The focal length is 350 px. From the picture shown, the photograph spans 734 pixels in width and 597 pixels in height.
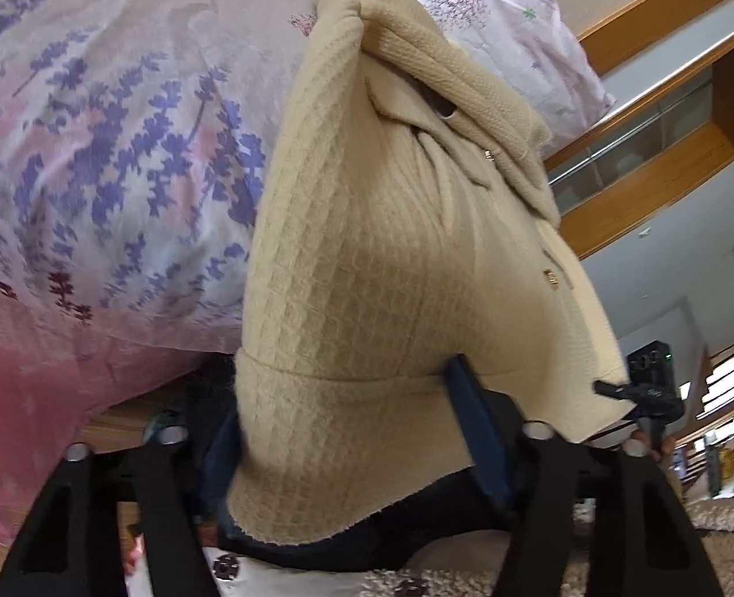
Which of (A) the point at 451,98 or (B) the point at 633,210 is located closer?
(A) the point at 451,98

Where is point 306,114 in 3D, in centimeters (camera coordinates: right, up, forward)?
(-1.8, 5.3, 9.1)

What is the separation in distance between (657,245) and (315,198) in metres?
2.629

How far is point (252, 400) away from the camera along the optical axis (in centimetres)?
7.9

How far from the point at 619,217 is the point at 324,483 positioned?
204.1 cm

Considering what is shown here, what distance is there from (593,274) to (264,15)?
2348 millimetres

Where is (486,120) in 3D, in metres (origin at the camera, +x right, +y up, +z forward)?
(0.114, 0.165, 0.289)

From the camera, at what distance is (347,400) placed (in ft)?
0.288

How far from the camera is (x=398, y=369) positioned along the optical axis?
0.323ft

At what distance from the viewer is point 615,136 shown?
4.095 feet

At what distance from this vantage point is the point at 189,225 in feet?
0.239

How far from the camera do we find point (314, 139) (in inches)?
3.50

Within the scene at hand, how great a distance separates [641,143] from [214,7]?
200.7 cm

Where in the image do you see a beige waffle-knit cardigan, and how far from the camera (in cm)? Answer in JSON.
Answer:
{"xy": [376, 222], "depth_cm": 9.3}

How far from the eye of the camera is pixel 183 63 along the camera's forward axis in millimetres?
90

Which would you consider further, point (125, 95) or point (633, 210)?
point (633, 210)

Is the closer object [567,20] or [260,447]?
[260,447]

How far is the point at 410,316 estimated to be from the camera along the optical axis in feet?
0.323
